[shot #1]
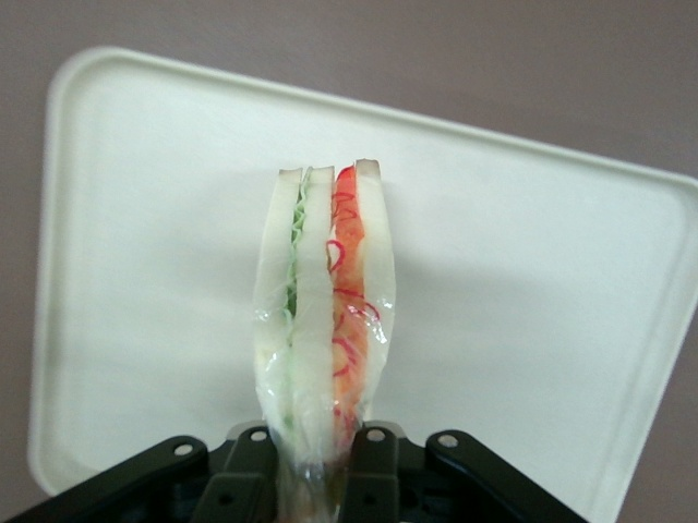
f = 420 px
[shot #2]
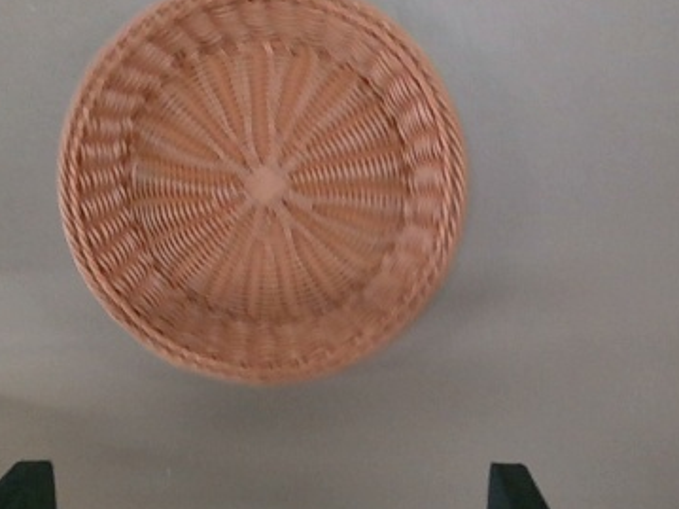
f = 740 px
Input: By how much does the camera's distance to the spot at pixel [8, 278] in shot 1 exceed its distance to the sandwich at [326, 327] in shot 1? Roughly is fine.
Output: Subtracting the depth of the sandwich at [326, 327] in shot 1 from that of the spot at pixel [8, 278] in shot 1 gives 4 inches.
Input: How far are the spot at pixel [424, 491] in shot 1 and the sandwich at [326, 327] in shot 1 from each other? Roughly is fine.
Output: From the spot at pixel [424, 491] in shot 1 to the sandwich at [326, 327] in shot 1 it is 2 inches.
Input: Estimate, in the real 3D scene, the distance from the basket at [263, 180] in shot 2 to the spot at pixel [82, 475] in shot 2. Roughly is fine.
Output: The straight-line distance between the basket at [263, 180] in shot 2 and the spot at pixel [82, 475] in shot 2 is 12 inches.
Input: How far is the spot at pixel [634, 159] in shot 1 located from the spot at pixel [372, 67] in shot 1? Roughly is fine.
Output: The estimated distance from the spot at pixel [372, 67] in shot 1 to the spot at pixel [634, 159] in shot 1 is 6 inches.
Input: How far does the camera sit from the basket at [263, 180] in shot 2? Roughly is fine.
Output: The basket at [263, 180] in shot 2 appears at a camera distance of 22 inches.
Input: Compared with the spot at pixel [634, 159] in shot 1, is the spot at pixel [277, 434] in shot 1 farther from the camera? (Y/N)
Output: N
